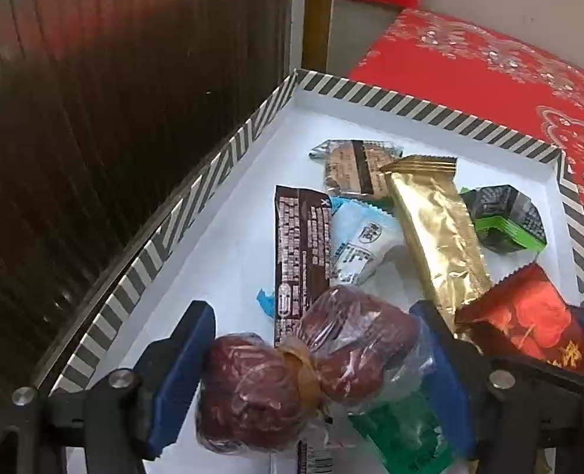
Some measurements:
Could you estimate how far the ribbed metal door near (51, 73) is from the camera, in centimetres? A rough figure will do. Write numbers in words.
Twenty-four centimetres
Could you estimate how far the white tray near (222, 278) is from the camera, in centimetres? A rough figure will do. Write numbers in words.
Eighteen centimetres
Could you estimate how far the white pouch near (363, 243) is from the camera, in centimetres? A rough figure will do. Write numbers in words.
Sixteen centimetres
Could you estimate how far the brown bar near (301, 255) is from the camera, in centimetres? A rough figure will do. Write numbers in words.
Fifteen centimetres
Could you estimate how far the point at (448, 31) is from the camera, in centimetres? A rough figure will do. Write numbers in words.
Forty-eight centimetres
